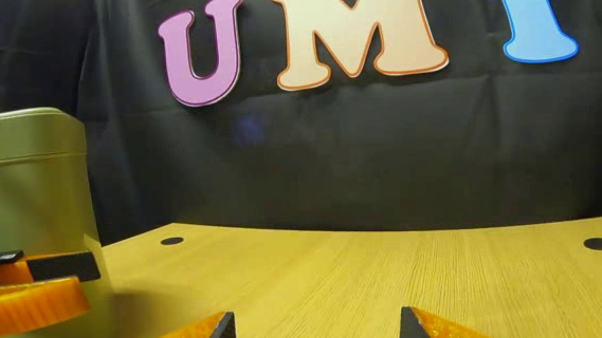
<question>What's the difference between how far the spot at (210, 247) is and how far the spot at (476, 330) is from the camera?</question>
<answer>40.9 cm</answer>
<question>Check whether the distance from the camera to the spot at (192, 114) exceeds 200 cm. Yes or no?</question>
<answer>No</answer>
<question>Does the spot at (302, 320) lie farther from the camera than the spot at (142, 57)? Yes or no?</question>
<answer>No</answer>
<question>Distance of the spot at (550, 158) from the lens?</question>
<answer>51.0 cm</answer>
<question>Depth of the spot at (431, 231) from the viewer?</question>
<answer>63.3 cm</answer>
<question>Could you work out the distance between the spot at (192, 114) and the spot at (550, 158)?</question>
<answer>83.9 cm</answer>
